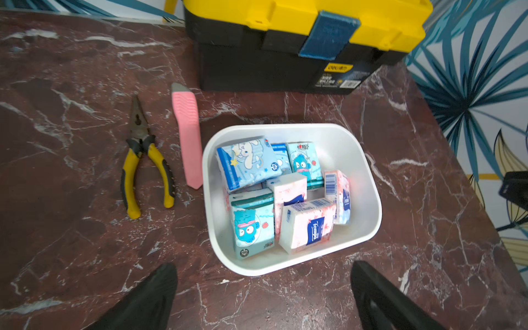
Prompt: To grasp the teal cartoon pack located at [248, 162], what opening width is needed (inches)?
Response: 2

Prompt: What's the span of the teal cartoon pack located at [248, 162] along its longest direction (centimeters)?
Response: 7

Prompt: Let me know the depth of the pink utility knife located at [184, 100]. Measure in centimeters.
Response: 28

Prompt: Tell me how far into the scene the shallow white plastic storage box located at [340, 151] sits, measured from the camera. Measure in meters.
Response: 0.32

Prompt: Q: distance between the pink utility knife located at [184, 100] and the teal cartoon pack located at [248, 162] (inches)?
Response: 6

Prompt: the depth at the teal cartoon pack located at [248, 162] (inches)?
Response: 9

